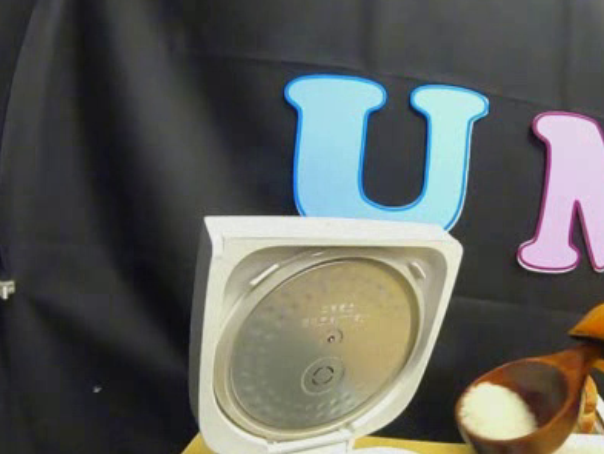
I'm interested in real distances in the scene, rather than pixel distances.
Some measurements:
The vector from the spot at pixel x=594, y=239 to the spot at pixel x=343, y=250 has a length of 23 inches.
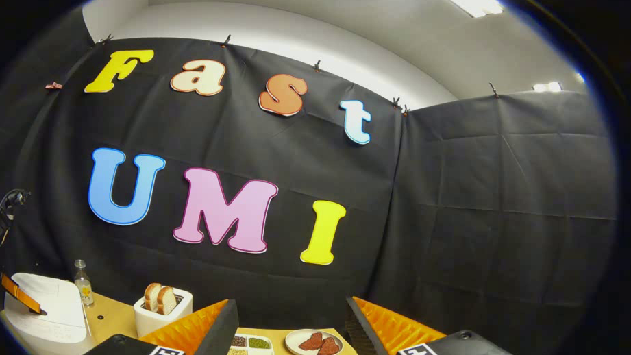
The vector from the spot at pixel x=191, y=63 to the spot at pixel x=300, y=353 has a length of 53 inches.
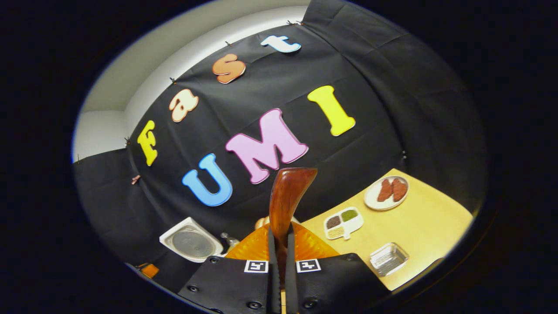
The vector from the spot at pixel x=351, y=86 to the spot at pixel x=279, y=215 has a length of 35 inches.
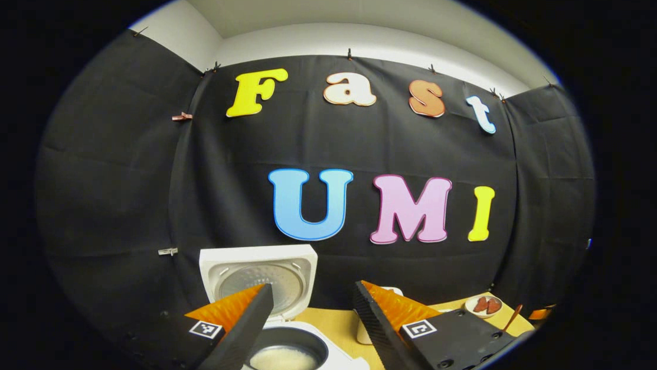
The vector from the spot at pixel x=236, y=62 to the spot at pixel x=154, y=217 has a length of 41 inches.
